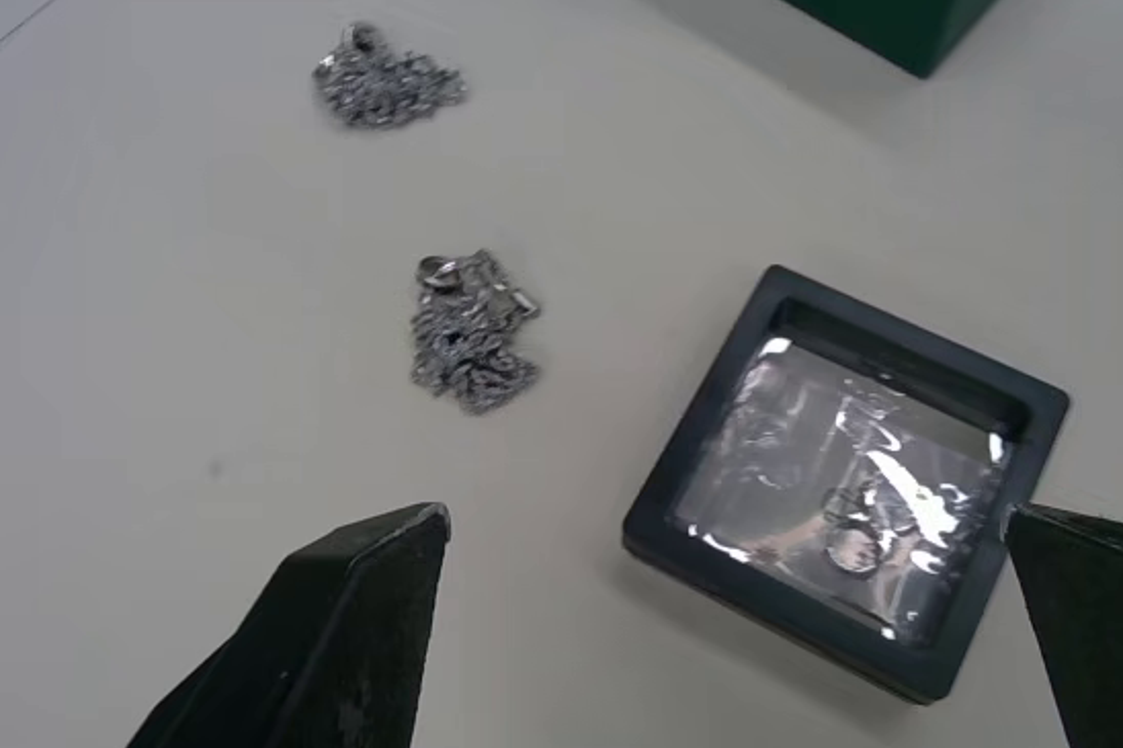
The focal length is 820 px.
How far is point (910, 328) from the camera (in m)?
0.173
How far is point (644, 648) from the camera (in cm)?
16.6
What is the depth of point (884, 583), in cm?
16.7
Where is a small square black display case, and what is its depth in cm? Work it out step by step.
Position in the image: (953, 380)
Opposite edges: (774, 630), (925, 329)
Size in the image = √((925 − 774)² + (630 − 329)²) = 337 px
Real size ≈ 7.1 cm
Depth = focal length × real size / size in the image = 820 × 7.1 / 337 = 17.3 cm
